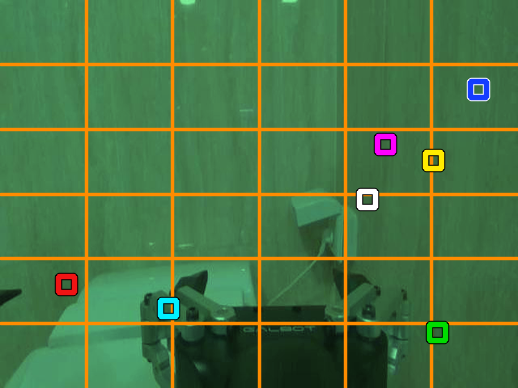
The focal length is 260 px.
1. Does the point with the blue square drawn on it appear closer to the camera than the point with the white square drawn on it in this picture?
yes
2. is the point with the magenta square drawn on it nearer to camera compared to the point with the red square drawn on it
yes
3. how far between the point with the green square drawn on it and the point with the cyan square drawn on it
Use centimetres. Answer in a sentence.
The estimated distance from the point with the cyan square drawn on it to the point with the green square drawn on it is 42.4 centimeters.
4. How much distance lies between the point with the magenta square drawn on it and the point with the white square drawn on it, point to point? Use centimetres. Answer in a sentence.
Taking depth into account, the point with the magenta square drawn on it and the point with the white square drawn on it are 11.2 centimeters apart.
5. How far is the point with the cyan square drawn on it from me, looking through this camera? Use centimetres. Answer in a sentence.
Seen from the camera, the point with the cyan square drawn on it lies at a depth of 14.6 centimeters.
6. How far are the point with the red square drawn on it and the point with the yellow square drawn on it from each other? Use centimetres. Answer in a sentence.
Going straight from the point with the red square drawn on it to the point with the yellow square drawn on it covers 94.4 centimeters.
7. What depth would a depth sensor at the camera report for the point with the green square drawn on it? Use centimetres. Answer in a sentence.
From the viewpoint of this photo, the point with the green square drawn on it is 39.9 centimeters away.
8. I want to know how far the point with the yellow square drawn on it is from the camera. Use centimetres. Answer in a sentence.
The point with the yellow square drawn on it is at a depth of 39.8 centimeters.
